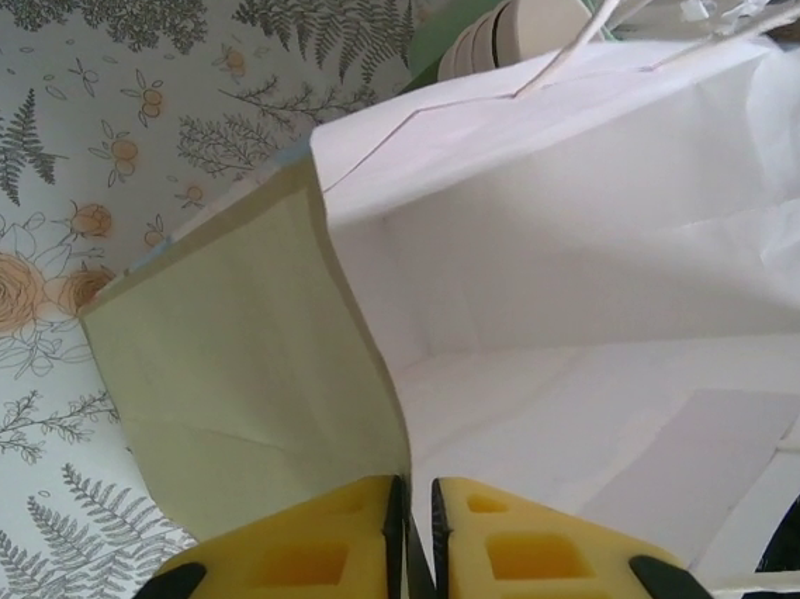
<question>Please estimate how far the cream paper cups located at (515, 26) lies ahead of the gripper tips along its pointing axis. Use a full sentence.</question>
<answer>In the gripper's forward direction, the gap from the tips to the cream paper cups located at (515, 26) measures 23.8 centimeters.</answer>
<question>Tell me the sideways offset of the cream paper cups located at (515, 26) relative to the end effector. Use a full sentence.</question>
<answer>The lateral offset of the cream paper cups located at (515, 26) from the gripper fingertips is 5.2 centimeters to the right.</answer>
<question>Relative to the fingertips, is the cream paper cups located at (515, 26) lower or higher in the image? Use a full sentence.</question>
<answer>The cream paper cups located at (515, 26) is higher in the image.</answer>
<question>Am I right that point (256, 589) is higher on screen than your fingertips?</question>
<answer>No.</answer>
